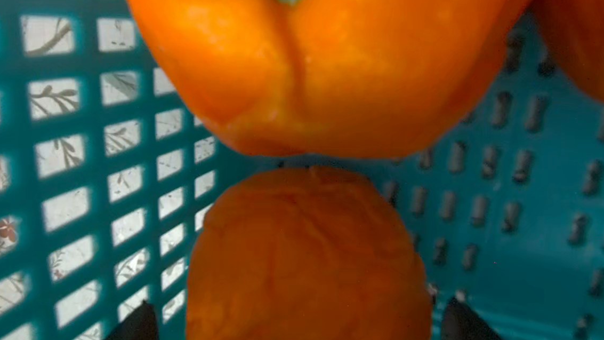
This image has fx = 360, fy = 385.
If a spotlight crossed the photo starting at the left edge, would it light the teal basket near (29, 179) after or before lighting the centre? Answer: Before.
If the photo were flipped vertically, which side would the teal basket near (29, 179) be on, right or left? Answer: Left.
